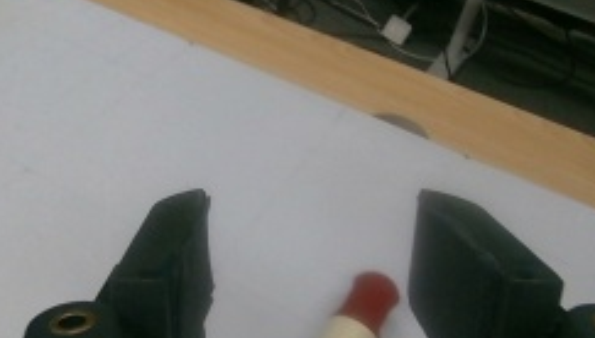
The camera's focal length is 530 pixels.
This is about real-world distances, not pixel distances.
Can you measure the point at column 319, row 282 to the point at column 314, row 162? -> 8.2 centimetres.
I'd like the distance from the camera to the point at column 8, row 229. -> 25.0 centimetres.
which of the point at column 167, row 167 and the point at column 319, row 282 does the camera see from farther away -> The point at column 167, row 167.
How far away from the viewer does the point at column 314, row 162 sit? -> 31.0 centimetres.
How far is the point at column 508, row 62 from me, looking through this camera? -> 173.9 centimetres.
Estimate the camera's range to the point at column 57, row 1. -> 40.0 centimetres.
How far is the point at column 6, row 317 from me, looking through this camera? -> 21.7 centimetres.
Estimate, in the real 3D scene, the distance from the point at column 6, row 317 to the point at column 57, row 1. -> 26.8 centimetres.
